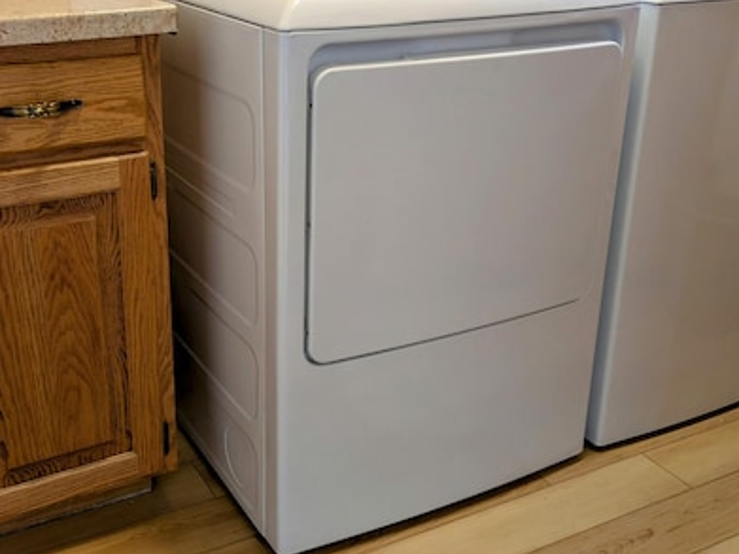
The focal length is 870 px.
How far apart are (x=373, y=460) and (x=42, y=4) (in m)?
0.92

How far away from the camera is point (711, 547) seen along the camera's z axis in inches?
65.1

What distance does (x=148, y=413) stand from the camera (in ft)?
4.87

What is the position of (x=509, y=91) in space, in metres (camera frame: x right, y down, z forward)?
(0.22, -0.30, 1.40)

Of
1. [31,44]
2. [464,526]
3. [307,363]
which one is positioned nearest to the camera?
[31,44]

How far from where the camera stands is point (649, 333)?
182 centimetres

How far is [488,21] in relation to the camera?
4.41 ft

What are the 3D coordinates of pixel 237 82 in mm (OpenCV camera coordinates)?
(-206, -304, 1336)

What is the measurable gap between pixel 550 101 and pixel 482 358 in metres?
0.47

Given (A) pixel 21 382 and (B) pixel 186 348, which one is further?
(B) pixel 186 348

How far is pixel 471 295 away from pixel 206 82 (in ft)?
1.90

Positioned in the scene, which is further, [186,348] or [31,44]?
[186,348]

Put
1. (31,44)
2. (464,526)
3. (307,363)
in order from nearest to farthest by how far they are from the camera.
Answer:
1. (31,44)
2. (307,363)
3. (464,526)

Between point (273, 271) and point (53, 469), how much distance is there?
507 millimetres

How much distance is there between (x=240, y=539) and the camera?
62.5 inches

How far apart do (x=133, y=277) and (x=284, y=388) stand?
0.98 ft

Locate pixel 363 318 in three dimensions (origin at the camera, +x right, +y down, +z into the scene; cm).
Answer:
(-1, 7, 142)

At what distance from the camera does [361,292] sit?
1.40 meters

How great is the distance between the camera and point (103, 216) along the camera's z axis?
51.8 inches

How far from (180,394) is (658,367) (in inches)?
39.4

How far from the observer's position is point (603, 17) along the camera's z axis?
1.48m

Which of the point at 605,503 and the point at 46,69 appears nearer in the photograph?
the point at 46,69

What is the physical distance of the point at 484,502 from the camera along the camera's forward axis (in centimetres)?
173
